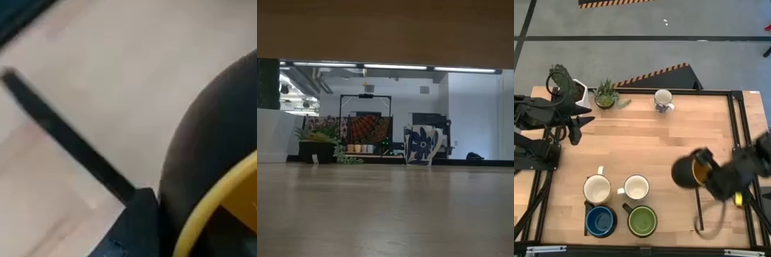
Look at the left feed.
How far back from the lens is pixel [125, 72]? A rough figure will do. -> 11 in
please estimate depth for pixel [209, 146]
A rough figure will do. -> 3 in
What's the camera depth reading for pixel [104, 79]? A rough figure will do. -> 11 in
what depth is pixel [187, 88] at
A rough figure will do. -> 11 in
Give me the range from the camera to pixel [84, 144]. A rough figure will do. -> 9 in
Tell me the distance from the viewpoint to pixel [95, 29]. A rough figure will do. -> 11 in
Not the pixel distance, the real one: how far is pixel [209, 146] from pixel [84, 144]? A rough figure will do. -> 6 in
